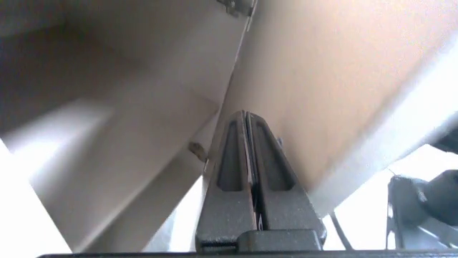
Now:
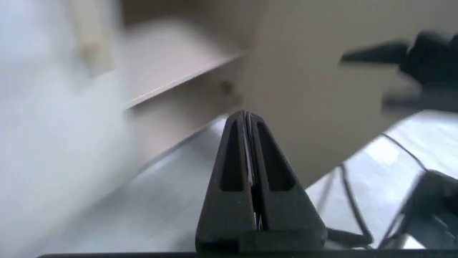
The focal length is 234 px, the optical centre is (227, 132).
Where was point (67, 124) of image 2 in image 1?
out of view
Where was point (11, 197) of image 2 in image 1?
out of view
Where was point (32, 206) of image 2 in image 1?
out of view
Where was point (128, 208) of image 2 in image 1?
out of view
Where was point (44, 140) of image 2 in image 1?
out of view
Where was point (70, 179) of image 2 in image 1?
out of view
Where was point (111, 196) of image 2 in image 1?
out of view
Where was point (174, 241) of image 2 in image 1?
out of view
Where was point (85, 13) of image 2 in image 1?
out of view
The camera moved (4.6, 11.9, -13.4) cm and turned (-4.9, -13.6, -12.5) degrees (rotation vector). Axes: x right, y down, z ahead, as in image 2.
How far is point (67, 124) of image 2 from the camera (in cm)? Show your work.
Match in image 1: out of view, so can't triangulate
Depth ~ 34.1 cm
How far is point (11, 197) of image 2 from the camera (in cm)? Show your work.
Match in image 1: out of view, so can't triangulate
Depth ~ 37.0 cm
